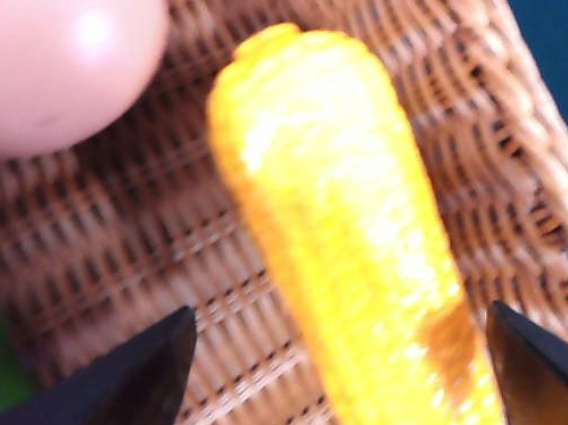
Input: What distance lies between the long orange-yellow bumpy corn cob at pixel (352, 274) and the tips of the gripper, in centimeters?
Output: I estimate 1.3 centimeters.
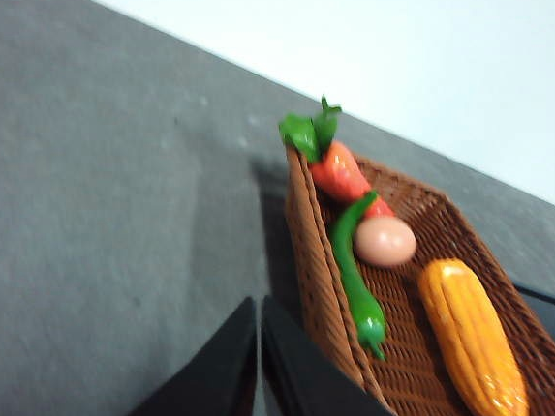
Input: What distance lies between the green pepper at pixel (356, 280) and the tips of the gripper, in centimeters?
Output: I estimate 19.0 centimeters.
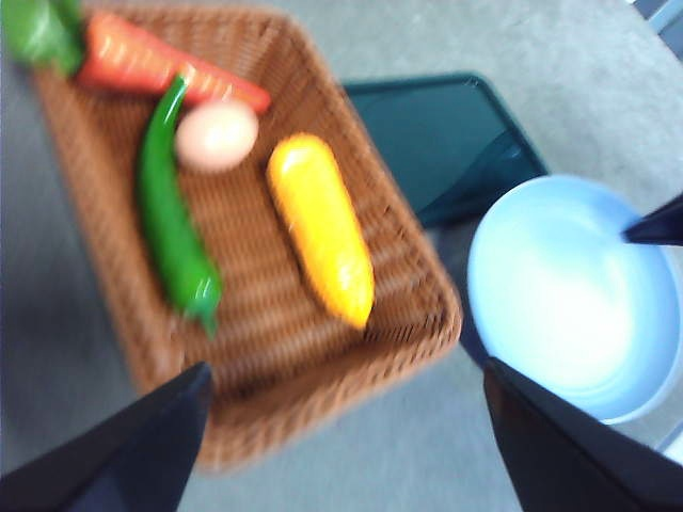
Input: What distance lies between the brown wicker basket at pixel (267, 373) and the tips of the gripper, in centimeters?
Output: I estimate 19.2 centimeters.
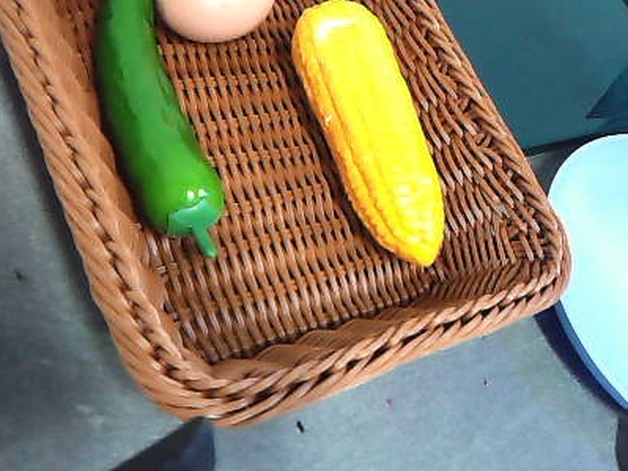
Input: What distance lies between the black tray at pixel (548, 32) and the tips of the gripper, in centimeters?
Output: I estimate 43.2 centimeters.
